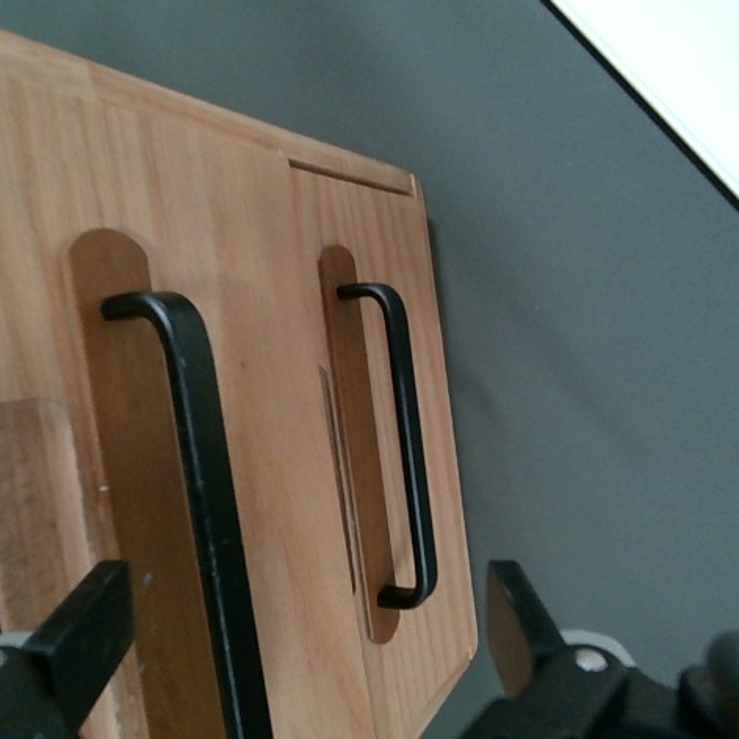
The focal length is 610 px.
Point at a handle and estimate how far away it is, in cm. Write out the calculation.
Pixel: (174, 317)
Opposite edges: (145, 293), (265, 691)
Size in the image = √((265 - 145)² + (691 - 293)²) = 416 px
Physical size ≈ 12.0 cm
Depth = focal length × physical size / size in the image = 610 × 12.0 / 416 = 17.6 cm
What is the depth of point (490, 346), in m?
0.408
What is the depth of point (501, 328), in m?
0.401
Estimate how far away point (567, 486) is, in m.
0.392
